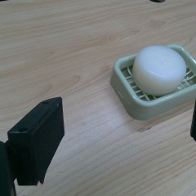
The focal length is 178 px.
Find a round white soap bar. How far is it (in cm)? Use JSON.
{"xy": [158, 69], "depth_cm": 21.1}
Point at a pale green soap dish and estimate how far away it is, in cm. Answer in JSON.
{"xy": [159, 101], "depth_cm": 21.2}
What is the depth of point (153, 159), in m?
0.205
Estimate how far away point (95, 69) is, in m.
0.271
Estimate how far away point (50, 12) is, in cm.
33.9
